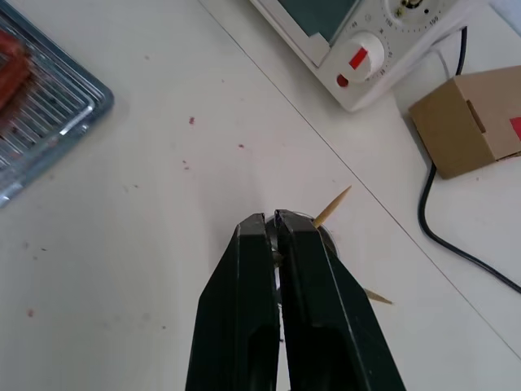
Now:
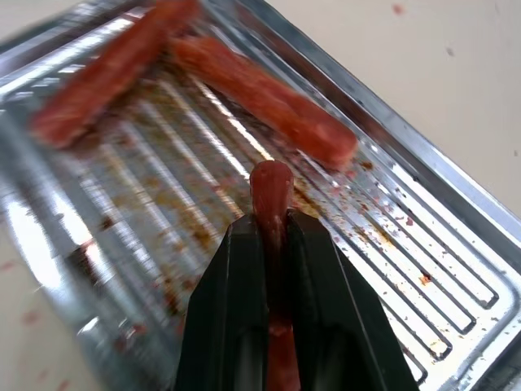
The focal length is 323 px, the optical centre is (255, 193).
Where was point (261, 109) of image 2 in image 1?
out of view
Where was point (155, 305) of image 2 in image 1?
out of view
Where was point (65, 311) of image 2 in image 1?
out of view
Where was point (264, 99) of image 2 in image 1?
out of view
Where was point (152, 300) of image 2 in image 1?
out of view
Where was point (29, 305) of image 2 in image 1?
out of view
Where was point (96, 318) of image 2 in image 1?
out of view
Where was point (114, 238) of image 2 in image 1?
out of view
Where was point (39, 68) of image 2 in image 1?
out of view
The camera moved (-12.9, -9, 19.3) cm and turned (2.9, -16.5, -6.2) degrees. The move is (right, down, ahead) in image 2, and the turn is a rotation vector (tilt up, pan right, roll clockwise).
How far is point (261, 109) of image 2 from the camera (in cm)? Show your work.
Same point in image 1: out of view, so can't triangulate
Estimated depth ≈ 14.0 cm
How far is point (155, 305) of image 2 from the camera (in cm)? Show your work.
Same point in image 1: out of view, so can't triangulate
Estimated depth ≈ 11.8 cm
